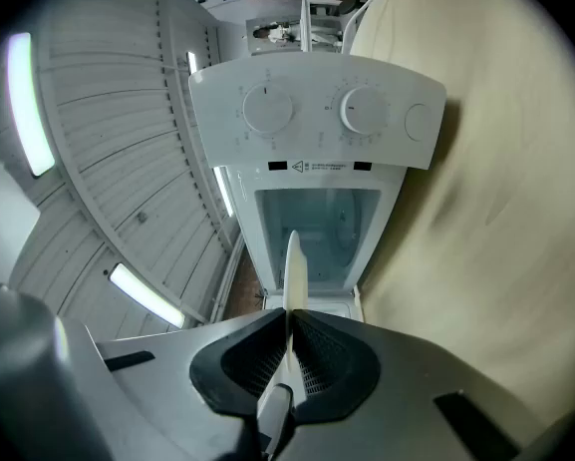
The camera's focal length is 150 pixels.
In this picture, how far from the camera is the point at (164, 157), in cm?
approximately 185.6 cm
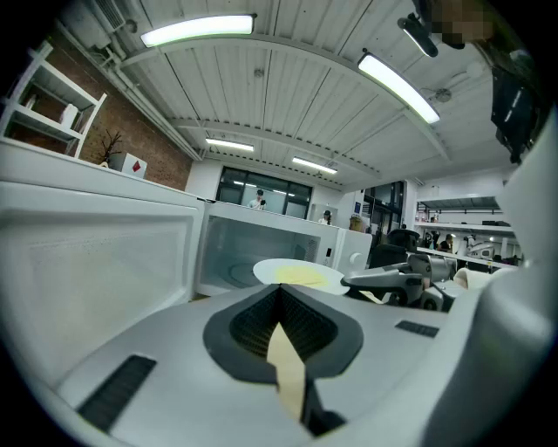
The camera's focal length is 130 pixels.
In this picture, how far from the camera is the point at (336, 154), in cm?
approximately 299.8 cm
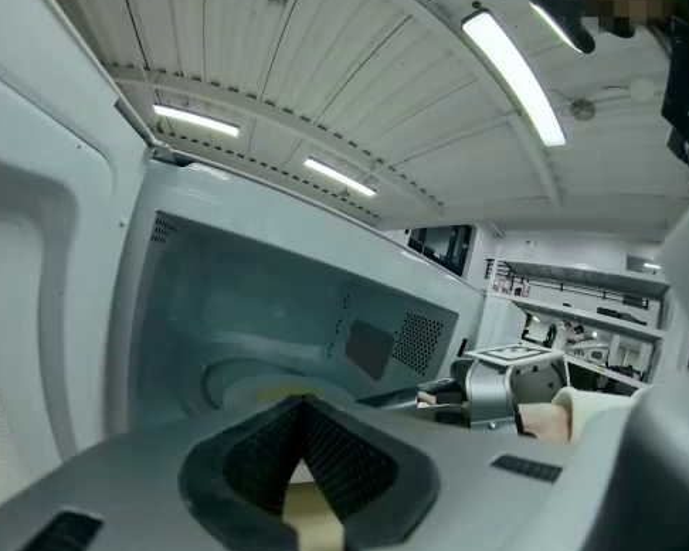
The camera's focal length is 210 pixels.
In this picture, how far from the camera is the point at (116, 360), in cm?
approximately 8.0 cm
